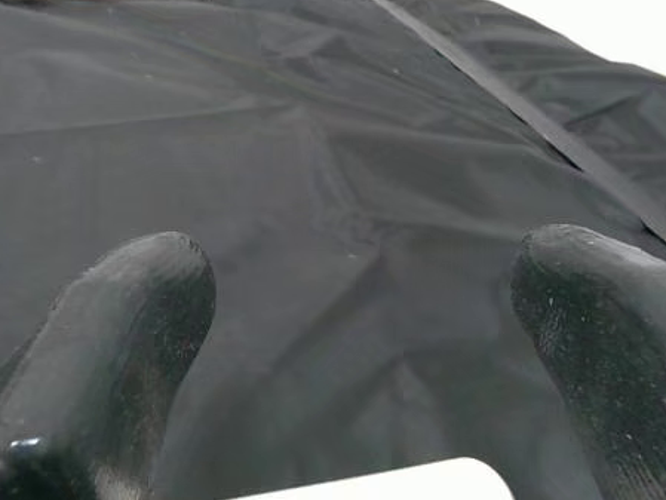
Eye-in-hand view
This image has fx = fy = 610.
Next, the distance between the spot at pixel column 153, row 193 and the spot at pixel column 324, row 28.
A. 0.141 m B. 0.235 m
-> B
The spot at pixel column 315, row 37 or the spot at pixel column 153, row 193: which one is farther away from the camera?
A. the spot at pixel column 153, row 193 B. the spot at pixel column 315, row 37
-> B
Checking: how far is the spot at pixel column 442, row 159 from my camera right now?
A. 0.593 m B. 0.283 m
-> B
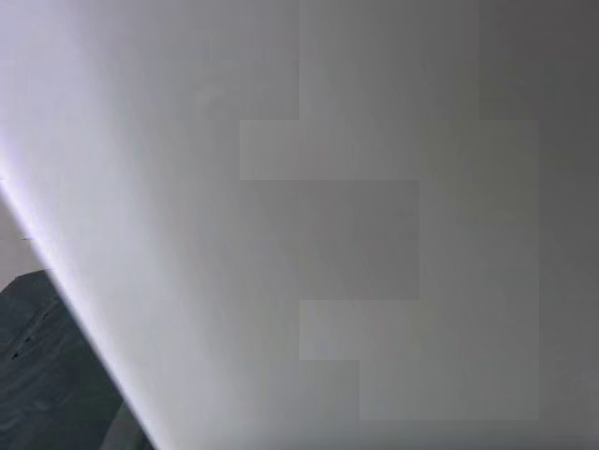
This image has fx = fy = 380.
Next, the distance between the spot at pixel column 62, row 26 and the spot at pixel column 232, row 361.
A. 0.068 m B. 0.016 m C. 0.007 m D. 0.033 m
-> A
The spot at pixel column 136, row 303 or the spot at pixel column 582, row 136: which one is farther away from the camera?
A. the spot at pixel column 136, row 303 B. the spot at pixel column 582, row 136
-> A
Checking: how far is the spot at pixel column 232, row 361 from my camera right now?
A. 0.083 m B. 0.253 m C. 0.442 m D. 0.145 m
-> A
